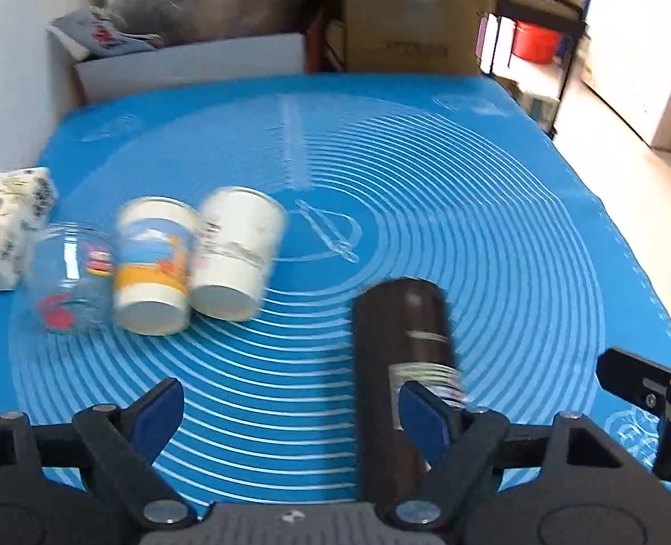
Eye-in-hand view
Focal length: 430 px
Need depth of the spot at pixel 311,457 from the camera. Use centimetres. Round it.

Depth: 24 cm.

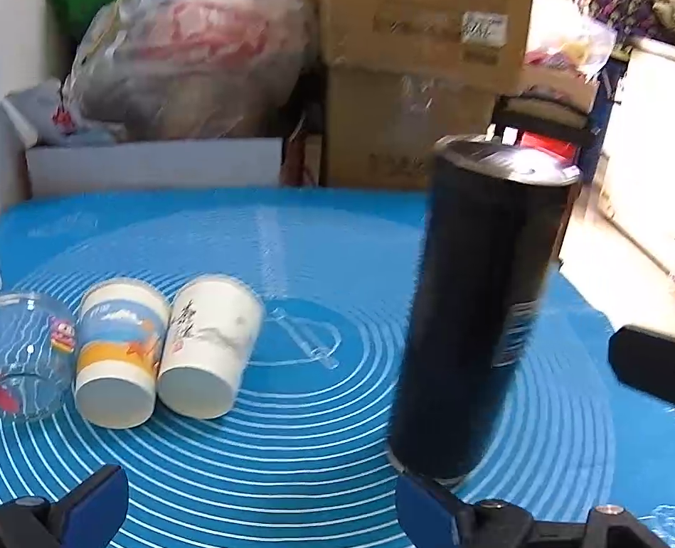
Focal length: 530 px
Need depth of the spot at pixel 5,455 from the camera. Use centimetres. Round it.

Depth: 28 cm.

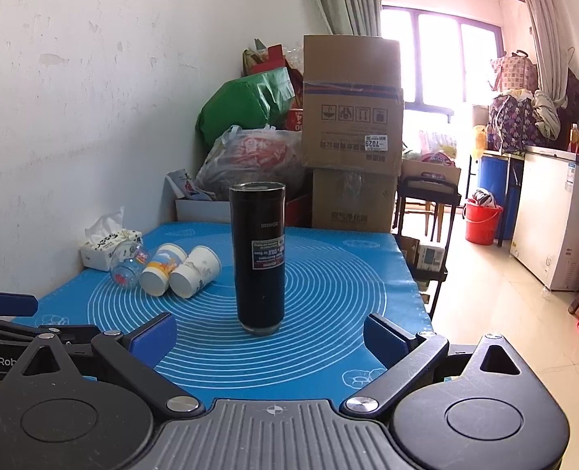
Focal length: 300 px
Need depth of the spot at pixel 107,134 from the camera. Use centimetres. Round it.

Depth: 62 cm.

